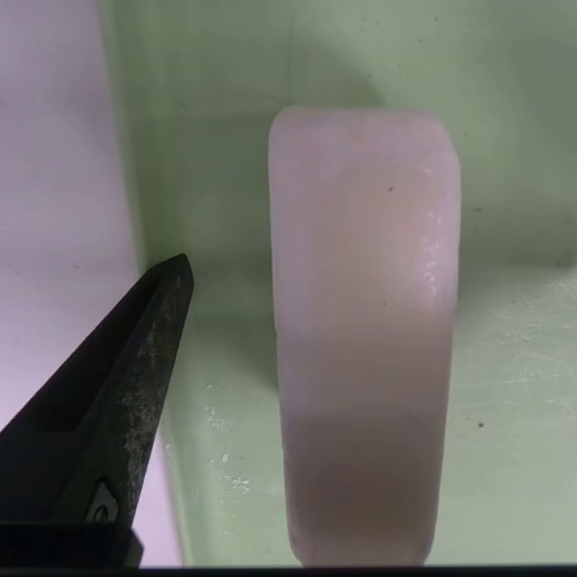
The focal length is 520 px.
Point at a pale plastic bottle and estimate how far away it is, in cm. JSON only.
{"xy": [362, 163], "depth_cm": 7.4}
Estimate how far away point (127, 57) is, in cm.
11.8
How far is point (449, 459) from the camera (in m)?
0.160
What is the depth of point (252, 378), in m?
0.148
